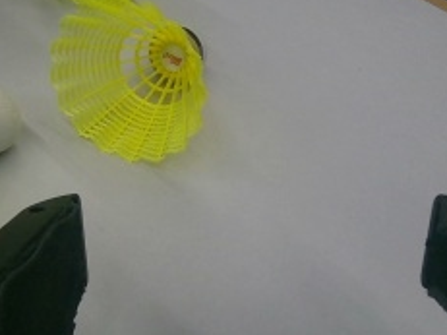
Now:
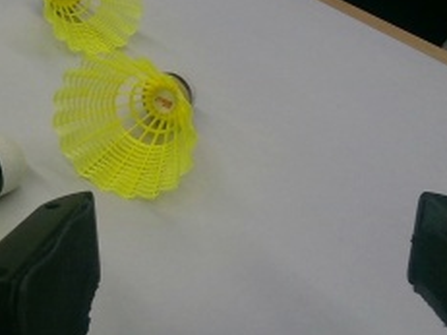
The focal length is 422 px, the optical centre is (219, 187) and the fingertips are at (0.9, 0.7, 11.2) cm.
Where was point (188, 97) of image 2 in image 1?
[199, 53]
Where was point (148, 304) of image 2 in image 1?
[150, 276]
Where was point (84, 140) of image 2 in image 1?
[85, 97]
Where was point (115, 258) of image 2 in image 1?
[116, 225]
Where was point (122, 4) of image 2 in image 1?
out of view
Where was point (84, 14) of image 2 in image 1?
out of view
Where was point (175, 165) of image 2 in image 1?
[183, 126]
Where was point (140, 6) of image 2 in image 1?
out of view
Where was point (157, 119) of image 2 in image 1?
[165, 77]
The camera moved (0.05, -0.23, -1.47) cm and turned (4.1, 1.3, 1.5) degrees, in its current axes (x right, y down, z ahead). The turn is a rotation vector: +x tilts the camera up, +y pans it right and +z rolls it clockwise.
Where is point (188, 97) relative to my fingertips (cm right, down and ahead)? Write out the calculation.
Same point in image 1: (199, 53)
Lens distortion: small
With the camera's turn undone = (199, 53) rotated by (-4.1, -1.3, -1.5) degrees = (187, 86)
Disparity in y = 86 − 97 = -11 px
Pixels from centre = 86 − 187 = -101 px
Depth = (focal length × move down − pixels from centre × move ahead) ÷ disparity = (422 × (-0.23) − (-101) × (-1.47)) ÷ (-11) = (-97.06 − 148.47) ÷ (-11) = -245.53 ÷ (-11) = 22.3 cm
Right of the camera = (x − centre x) × depth ÷ focal length = (188 − 219) × 22.3 ÷ 422 = -1.6 cm
Down from the camera = (y − centre y) × depth ÷ focal length = (97 − 187) × 22.3 ÷ 422 = -4.8 cm
From the fingertips = (right, down, depth) − fingertips = (-1.6, -4.8, 22.3) − (0.9, 0.7, 11.2) = (-2.5, -5.5, 11.1) cm
Between the fingers? no
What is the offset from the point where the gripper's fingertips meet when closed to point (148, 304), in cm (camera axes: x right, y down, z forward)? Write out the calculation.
Same point in image 1: (150, 276)
Lens distortion: small
With the camera's turn undone = (150, 276) rotated by (-4.1, -1.3, -1.5) degrees = (142, 310)
Disparity in x = 142 − 148 = -6 px, too small to triangulate
Depth ≈ 15.5 cm
Right of the camera = (x − centre x) × depth ÷ focal length = (148 − 219) × 15.5 ÷ 422 = -2.6 cm
Down from the camera = (y − centre y) × depth ÷ focal length = (304 − 187) × 15.5 ÷ 422 = 4.3 cm
From the fingertips = (right, down, depth) − fingertips = (-2.6, 4.3, 15.5) − (0.9, 0.7, 11.2) = (-3.5, 3.6, 4.3) cm
Between the fingers? no
